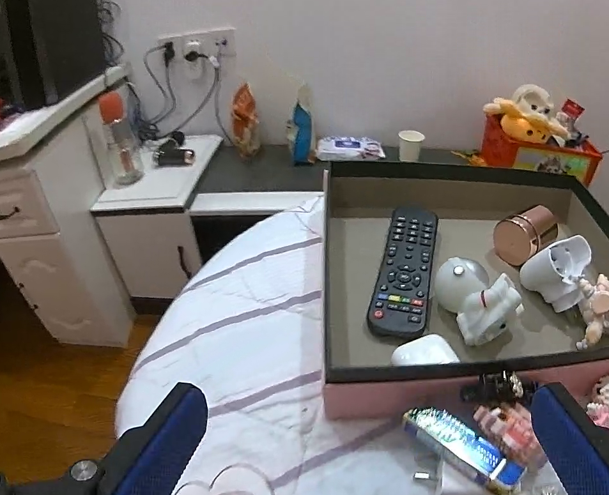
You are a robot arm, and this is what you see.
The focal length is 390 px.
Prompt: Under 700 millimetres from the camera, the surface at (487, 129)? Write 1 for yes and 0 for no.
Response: 0

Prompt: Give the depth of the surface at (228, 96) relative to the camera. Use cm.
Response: Around 115.8 centimetres.

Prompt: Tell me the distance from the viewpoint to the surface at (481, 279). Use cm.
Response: Roughly 26.5 centimetres from the viewpoint.

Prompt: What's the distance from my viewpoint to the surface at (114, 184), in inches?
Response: Looks like 41.2 inches.

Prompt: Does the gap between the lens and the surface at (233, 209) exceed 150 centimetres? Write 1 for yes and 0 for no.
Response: 0

